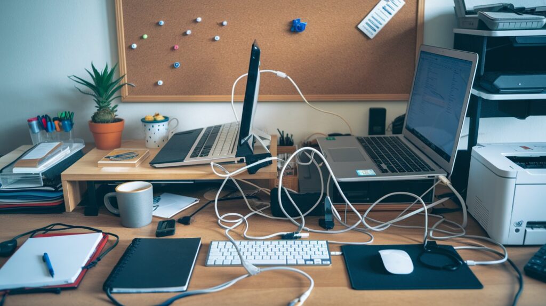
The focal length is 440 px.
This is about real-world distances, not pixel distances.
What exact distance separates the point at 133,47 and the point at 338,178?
0.88m

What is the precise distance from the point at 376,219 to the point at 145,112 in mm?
936

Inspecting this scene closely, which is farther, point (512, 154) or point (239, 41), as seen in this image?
point (239, 41)

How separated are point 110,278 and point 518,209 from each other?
978 millimetres

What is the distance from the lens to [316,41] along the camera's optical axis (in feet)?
5.18

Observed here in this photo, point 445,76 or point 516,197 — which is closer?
point 516,197

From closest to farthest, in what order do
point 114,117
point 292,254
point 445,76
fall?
point 292,254
point 445,76
point 114,117

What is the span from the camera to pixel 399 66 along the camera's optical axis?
160 centimetres

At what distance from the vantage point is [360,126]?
66.1 inches

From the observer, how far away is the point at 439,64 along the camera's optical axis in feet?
4.39

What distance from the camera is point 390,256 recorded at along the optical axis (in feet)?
3.40

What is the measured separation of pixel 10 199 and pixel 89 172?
0.83ft

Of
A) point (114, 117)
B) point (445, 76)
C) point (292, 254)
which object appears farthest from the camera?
point (114, 117)

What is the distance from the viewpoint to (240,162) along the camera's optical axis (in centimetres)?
133

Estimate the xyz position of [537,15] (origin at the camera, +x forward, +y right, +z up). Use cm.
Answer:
(124, 75, 39)

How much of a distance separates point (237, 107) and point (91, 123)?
0.51 metres

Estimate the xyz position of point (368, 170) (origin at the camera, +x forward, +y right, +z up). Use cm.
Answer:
(128, 28, -5)

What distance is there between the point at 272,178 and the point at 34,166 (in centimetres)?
69

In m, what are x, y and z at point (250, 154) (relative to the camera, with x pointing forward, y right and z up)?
(1.31, -0.07, 0.00)

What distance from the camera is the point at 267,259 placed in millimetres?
1047

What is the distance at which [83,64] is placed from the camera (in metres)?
1.61

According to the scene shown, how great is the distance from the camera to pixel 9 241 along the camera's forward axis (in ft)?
3.66

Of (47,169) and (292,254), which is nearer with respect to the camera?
(292,254)
